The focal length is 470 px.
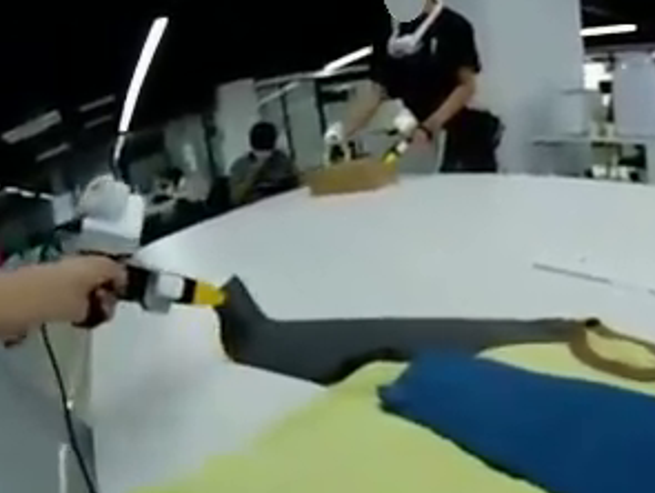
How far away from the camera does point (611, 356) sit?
1.074 feet

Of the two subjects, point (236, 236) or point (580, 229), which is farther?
point (236, 236)

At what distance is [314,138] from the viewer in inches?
239.97

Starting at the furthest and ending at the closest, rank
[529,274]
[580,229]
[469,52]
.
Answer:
[469,52] → [580,229] → [529,274]

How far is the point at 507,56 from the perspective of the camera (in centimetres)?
270.1

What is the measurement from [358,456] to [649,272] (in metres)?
0.426

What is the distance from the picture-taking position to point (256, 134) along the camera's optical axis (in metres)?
2.880

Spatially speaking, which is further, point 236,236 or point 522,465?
point 236,236

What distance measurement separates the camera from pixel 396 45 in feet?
5.476

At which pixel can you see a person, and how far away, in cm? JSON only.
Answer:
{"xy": [414, 76], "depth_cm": 166.1}

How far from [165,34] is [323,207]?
14.587ft

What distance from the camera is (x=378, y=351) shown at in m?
0.446

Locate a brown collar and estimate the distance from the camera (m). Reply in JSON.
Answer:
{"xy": [625, 356], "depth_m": 0.321}

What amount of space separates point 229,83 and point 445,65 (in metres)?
4.517

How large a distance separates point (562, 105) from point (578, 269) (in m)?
2.361

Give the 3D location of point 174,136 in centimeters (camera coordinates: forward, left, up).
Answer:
(538.0, 190.8, 134.2)

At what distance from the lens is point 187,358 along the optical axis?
22.83 inches

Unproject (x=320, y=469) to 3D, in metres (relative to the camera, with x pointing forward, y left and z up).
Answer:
(0.306, 0.012, -0.153)

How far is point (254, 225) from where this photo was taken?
56.89 inches
